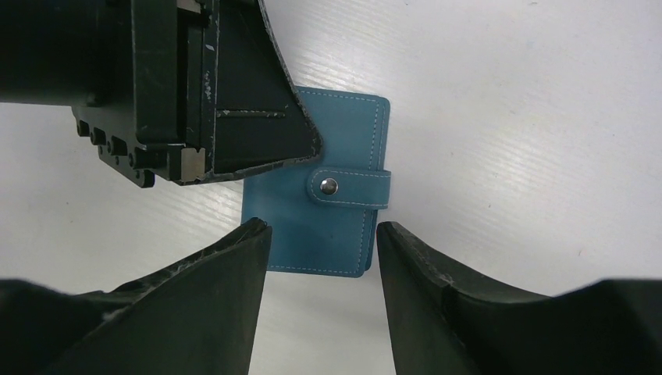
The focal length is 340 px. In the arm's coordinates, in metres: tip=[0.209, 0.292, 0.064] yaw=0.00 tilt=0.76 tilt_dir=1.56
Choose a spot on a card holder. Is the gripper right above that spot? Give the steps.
Card holder: pixel (318, 199)
Spot straight below the gripper: (323, 210)
Gap right in the picture ≈ -0.003 m
Gap up in the picture ≈ 0.006 m
Picture right, in the arm's axes = (cos(yaw), sin(yaw)) = (cos(0.00), sin(0.00)) = (1.000, 0.000)
Picture up, in the arm's axes = (-sin(yaw), cos(yaw)) = (0.000, 1.000)
Move = gap right * picture right + gap up * picture up = -0.003 * (1.000, 0.000) + 0.006 * (0.000, 1.000) = (-0.003, 0.006) m
Target = tip + move = (0.209, 0.292) + (-0.003, 0.006) = (0.206, 0.298) m
Length of the move = sqrt((-0.003)^2 + 0.006^2) = 0.007 m
Lined up (within 0.02 m)? 0.007 < 0.02, so yes
